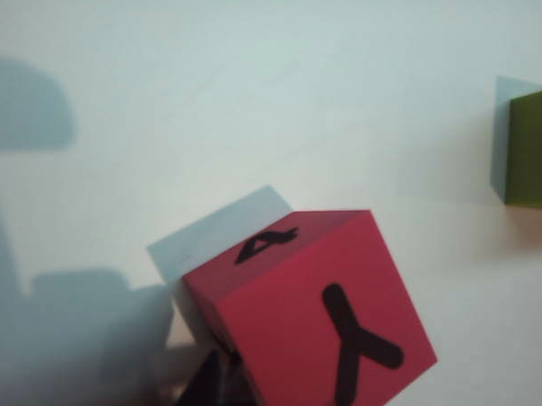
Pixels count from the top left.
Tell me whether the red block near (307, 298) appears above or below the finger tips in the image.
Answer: Above
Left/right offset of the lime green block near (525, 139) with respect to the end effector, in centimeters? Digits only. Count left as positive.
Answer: -12.8
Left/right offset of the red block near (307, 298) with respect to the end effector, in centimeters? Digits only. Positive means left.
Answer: -2.0
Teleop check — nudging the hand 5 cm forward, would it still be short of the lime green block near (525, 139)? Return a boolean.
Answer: True
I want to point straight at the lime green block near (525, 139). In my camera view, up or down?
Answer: up
